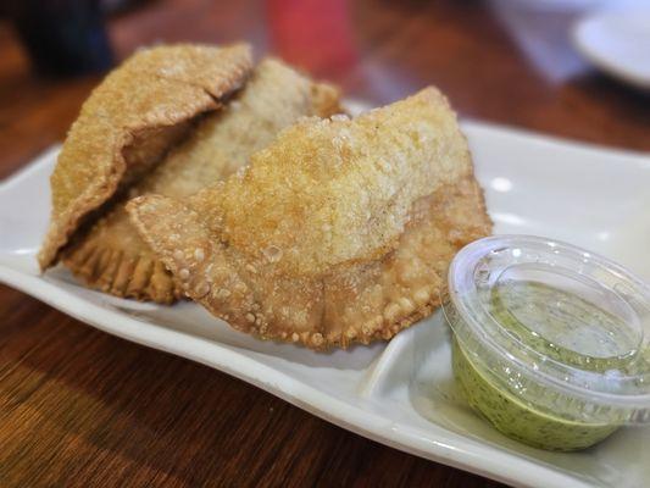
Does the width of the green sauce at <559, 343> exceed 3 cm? yes
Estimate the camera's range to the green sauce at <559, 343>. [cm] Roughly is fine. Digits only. 24
